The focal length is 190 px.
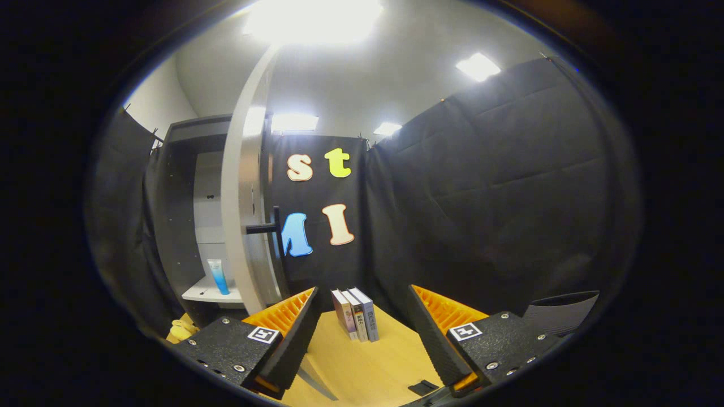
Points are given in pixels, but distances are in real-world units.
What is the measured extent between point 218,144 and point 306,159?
83.1 cm

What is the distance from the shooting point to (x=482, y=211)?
660 millimetres

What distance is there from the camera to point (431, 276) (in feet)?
2.862

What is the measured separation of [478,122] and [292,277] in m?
1.474

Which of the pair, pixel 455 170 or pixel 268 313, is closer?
pixel 268 313

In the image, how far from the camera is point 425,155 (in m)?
0.944

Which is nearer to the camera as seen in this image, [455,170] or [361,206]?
[455,170]

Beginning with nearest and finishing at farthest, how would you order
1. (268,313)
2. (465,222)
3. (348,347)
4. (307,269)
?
(268,313), (348,347), (465,222), (307,269)

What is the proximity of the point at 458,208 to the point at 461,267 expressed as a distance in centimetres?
30.8

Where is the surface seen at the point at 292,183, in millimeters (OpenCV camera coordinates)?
(-521, -219, 1234)

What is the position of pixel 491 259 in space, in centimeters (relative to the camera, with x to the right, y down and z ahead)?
(51.1, 22.6, 60.8)

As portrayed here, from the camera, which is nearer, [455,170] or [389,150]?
[455,170]

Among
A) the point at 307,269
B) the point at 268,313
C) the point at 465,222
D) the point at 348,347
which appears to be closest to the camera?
the point at 268,313

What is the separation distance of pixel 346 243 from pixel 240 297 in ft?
2.985

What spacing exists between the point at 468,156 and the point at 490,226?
1.202 feet

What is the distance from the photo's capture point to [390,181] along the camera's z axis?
121.8cm

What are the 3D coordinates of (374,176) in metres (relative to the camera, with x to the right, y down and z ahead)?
(0.064, -0.292, 1.355)

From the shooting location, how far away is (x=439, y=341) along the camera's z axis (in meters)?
0.068

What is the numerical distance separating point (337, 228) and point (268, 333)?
3.997ft

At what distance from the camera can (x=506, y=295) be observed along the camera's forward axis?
20.17 inches

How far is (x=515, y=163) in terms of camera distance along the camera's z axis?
0.511 meters

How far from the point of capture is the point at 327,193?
1317mm

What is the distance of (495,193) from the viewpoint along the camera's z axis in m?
0.604
